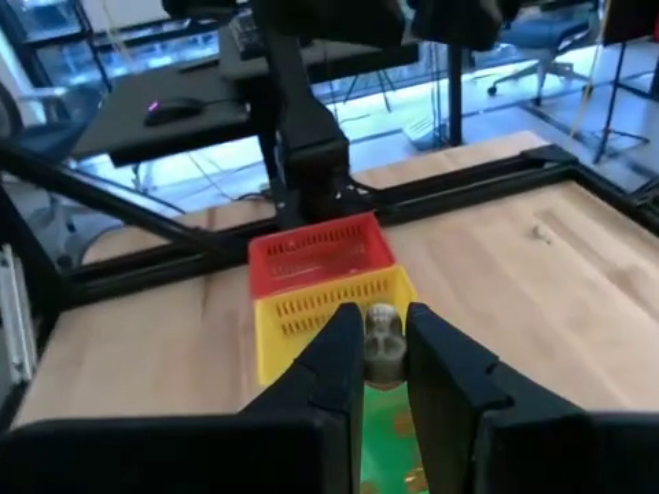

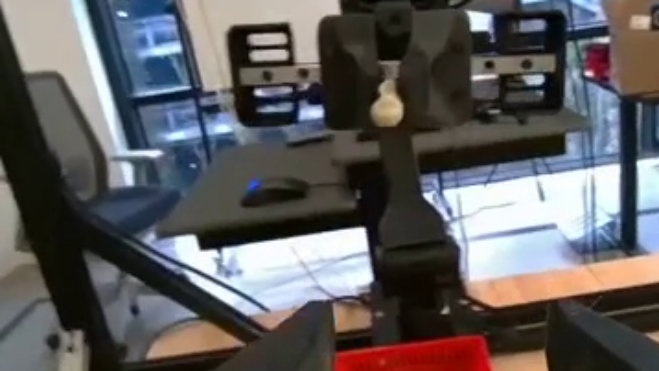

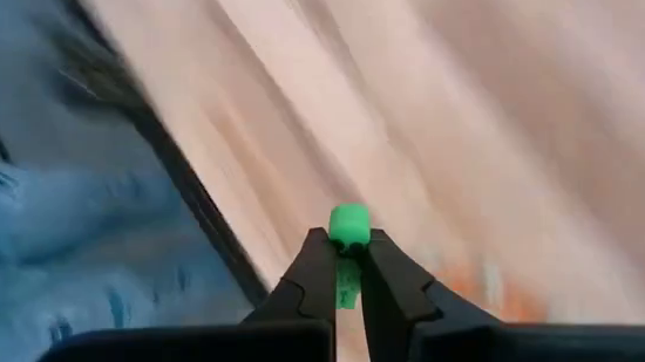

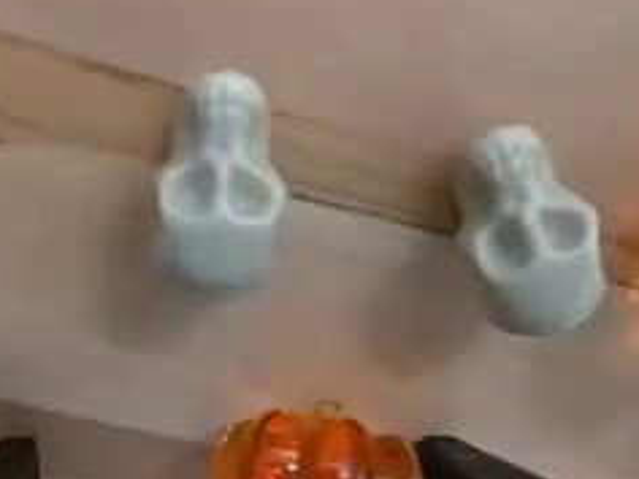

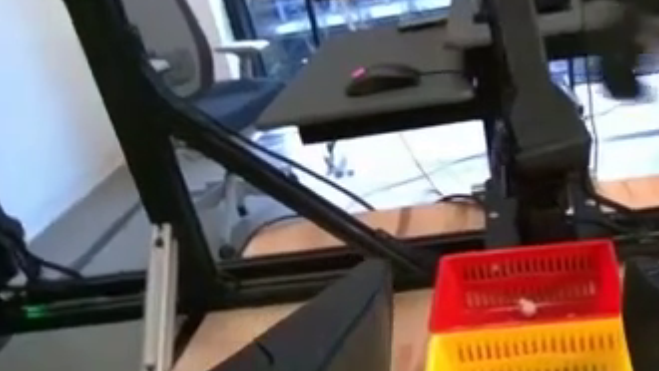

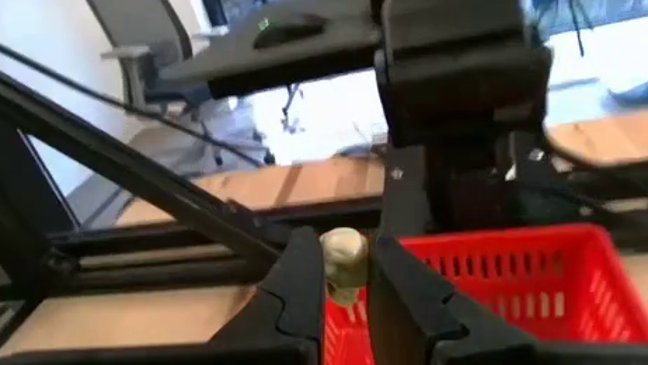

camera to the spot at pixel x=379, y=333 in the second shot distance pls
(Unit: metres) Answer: 0.68
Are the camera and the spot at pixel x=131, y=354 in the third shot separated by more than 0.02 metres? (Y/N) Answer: Y.
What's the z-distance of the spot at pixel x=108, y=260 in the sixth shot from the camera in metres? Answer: 0.39
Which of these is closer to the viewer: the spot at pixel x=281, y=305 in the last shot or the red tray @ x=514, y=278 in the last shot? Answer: spot at pixel x=281, y=305 in the last shot
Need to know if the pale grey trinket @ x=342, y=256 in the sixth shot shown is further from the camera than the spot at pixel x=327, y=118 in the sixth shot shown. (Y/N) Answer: N.
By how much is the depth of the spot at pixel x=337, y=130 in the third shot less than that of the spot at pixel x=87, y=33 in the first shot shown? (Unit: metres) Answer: 2.52
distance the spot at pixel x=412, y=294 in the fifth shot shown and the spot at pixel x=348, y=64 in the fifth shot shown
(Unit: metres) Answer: 0.71
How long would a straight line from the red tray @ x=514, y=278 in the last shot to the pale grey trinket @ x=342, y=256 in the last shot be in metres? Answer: 0.17
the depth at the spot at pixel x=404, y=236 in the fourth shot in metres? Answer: 0.09
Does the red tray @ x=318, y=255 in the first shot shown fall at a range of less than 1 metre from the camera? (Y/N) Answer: Y.
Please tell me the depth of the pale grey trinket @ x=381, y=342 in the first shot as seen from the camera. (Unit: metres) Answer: 0.10
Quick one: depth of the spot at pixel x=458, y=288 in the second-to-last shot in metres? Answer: 0.58
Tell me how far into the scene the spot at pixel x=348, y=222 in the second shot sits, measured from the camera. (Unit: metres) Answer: 1.05
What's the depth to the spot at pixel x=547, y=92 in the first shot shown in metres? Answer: 3.12
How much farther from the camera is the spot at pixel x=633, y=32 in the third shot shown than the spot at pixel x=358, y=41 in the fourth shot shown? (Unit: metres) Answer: 0.10
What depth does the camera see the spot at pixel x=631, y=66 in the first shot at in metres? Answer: 3.18
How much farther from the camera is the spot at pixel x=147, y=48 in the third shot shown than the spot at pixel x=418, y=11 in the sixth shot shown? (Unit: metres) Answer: 0.08
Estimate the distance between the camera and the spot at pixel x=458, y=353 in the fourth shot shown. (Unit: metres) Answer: 0.10
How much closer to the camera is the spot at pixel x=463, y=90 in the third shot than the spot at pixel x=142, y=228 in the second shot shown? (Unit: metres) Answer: 2.25
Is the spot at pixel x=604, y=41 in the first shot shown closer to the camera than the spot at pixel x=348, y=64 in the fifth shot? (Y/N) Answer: N.
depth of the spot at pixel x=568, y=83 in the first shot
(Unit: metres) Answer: 3.19
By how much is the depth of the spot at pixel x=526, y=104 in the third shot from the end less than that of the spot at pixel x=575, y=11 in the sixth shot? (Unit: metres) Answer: 2.80
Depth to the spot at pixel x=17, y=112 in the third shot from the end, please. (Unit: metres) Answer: 0.08
